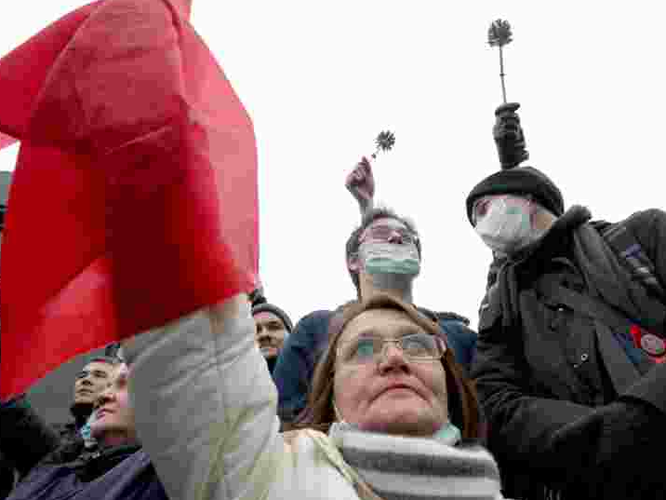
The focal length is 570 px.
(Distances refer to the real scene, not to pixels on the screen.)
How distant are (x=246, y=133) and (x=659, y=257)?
1422 millimetres

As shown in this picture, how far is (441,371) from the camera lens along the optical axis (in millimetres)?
1736

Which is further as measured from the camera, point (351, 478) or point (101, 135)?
point (351, 478)

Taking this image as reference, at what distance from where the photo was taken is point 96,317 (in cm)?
105

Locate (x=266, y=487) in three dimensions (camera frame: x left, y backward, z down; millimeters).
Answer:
(138, -1197, 497)

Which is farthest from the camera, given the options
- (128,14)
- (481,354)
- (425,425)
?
(481,354)

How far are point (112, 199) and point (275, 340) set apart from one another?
6.74ft

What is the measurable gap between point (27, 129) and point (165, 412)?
621 millimetres

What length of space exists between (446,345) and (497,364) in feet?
1.09

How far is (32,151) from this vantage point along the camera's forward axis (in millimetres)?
1194

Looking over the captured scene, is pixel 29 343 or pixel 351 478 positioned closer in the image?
pixel 29 343

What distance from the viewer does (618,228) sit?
205cm

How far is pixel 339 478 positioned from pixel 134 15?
3.69 ft

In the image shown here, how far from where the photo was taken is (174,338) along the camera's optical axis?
1.08 meters

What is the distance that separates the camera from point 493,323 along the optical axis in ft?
7.11

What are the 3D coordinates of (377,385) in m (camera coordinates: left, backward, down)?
(-0.13, -1.60, 0.38)

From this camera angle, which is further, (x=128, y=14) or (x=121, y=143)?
(x=128, y=14)

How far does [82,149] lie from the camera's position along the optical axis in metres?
1.13

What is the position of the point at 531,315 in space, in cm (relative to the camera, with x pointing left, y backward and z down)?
(-73, -205, 24)

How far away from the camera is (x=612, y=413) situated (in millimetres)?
1439

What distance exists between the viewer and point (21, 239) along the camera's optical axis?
1.16 metres

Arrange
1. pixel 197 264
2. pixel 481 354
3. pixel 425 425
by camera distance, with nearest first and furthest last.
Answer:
pixel 197 264 < pixel 425 425 < pixel 481 354

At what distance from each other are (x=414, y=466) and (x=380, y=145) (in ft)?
19.7
